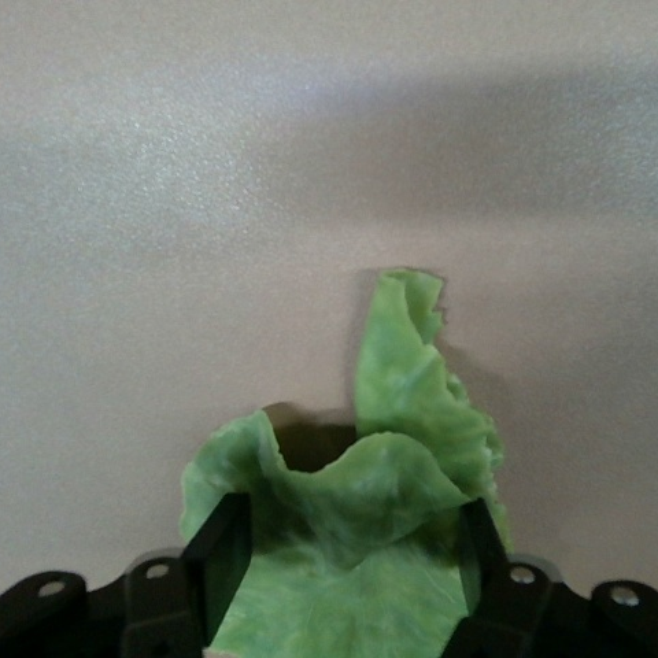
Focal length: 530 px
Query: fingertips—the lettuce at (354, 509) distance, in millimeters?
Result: 34
